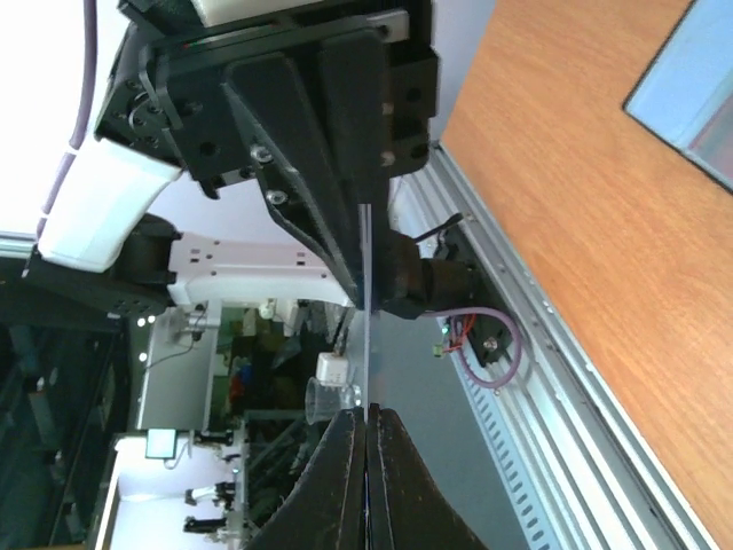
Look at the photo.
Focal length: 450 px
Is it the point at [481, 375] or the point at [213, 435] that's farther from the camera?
point at [213, 435]
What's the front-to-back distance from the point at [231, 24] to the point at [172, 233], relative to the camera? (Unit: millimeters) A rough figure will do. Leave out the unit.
299
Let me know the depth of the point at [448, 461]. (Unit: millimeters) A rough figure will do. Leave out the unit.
564
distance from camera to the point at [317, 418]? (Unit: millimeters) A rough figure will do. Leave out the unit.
860
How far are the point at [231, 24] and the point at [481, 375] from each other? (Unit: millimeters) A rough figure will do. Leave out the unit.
453
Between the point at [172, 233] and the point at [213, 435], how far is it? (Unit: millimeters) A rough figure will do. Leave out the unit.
3128
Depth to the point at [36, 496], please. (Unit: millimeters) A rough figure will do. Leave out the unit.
3709
